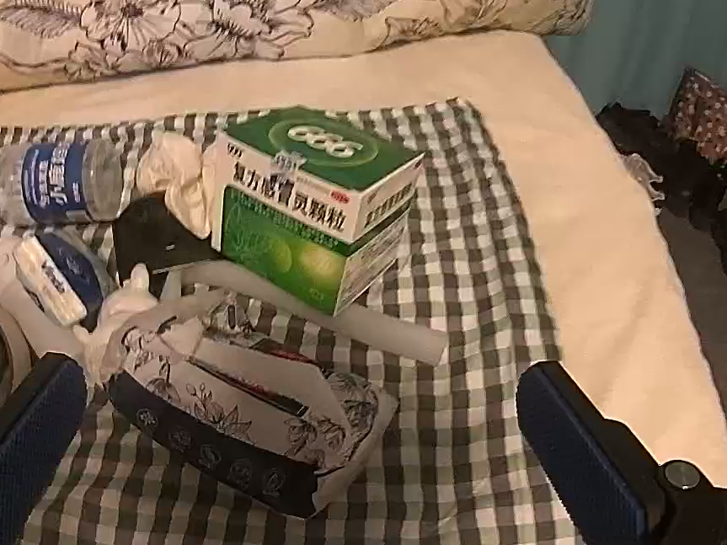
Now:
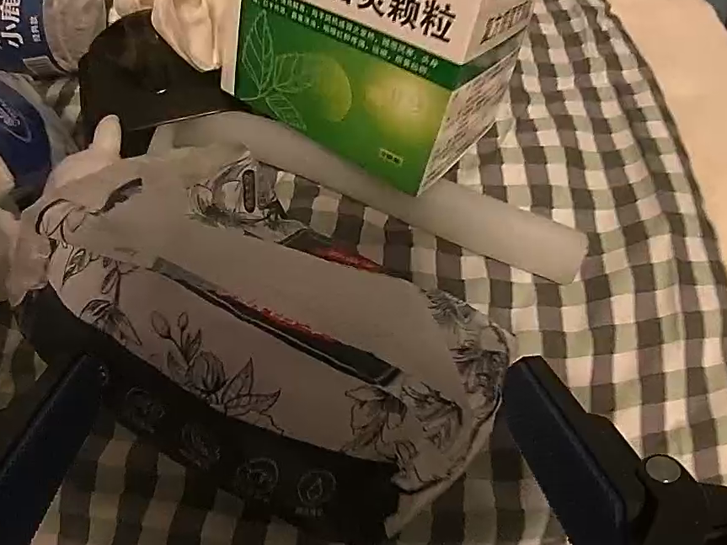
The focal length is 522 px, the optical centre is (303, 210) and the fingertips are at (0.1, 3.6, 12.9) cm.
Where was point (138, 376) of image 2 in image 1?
[176, 418]
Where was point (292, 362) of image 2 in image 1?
[257, 407]
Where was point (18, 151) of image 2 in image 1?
[85, 290]
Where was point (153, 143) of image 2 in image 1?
[168, 281]
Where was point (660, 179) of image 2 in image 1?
[511, 291]
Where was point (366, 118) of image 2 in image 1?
[300, 272]
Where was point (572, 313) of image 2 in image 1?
[440, 384]
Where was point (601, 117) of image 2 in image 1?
[476, 248]
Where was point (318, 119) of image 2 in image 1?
[273, 270]
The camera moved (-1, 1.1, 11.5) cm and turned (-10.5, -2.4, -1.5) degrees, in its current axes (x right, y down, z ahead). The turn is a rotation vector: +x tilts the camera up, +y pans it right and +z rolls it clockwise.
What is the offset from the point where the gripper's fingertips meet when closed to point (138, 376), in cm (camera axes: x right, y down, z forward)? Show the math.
Match in image 1: (176, 418)
Lens distortion: too large to triangulate
Depth ≈ 11.5 cm
Right of the camera ≈ -3.9 cm
Down from the camera ≈ 3.9 cm
From the fingertips = (right, down, depth) − fingertips = (-3.9, 3.9, 11.5) − (0.1, 3.6, 12.9) = (-4.0, 0.3, -1.4) cm
Would closing now pinch that exact spot? maybe
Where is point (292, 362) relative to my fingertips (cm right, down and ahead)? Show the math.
Match in image 1: (257, 407)
Lens distortion: too large to triangulate
Depth ≈ 10.7 cm
Right of the camera = (x − centre x) × depth / focal length = (292 − 303) × 10.7 / 522 = -0.2 cm
Down from the camera = (y − centre y) × depth / focal length = (362 − 210) × 10.7 / 522 = 3.1 cm
From the fingertips = (right, down, depth) − fingertips = (-0.2, 3.1, 10.7) − (0.1, 3.6, 12.9) = (-0.3, -0.5, -2.2) cm
Would closing now pinch that exact spot? yes
